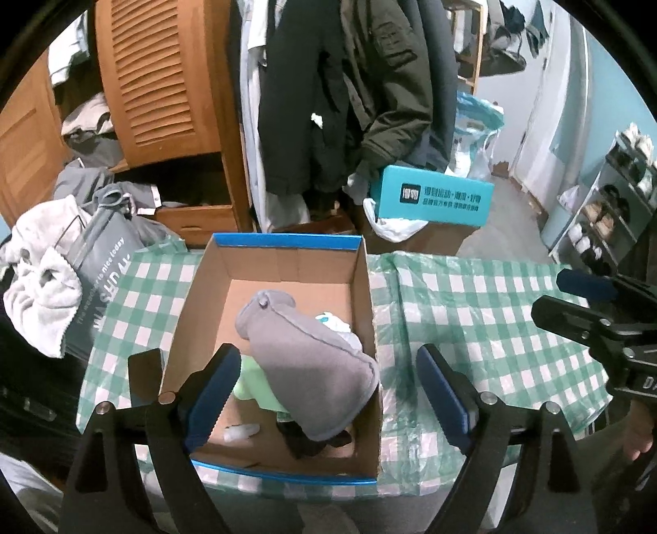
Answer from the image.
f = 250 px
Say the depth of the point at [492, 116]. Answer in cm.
44 centimeters
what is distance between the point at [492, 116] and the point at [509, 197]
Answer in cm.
127 centimeters
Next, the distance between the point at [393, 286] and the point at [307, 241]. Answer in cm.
17 centimeters
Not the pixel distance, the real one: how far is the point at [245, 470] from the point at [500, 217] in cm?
157 centimeters
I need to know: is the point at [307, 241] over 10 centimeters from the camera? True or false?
true
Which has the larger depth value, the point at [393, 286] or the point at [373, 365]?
the point at [393, 286]
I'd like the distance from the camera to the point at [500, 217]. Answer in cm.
119 centimeters
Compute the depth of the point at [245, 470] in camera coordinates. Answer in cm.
17 centimeters
